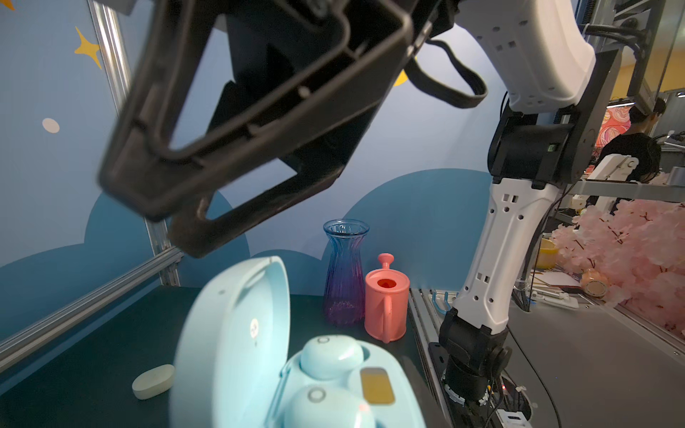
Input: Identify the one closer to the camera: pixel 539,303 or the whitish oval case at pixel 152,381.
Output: The whitish oval case at pixel 152,381.
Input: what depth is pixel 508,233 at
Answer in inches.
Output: 12.3 in.
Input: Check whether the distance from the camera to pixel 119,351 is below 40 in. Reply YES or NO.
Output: YES.
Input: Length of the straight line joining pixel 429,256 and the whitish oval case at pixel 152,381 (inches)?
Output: 25.9 in.
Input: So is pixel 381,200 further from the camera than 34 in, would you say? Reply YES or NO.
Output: NO.
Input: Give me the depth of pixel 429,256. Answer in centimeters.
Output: 68.1 cm.
